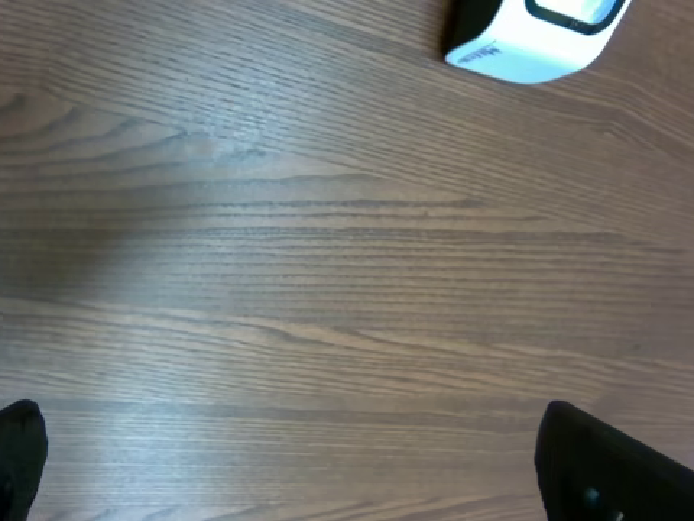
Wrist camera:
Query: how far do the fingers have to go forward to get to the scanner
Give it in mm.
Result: About 248 millimeters.
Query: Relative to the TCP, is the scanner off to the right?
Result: yes
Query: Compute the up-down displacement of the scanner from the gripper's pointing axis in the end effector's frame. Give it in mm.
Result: Just 70 millimeters up.
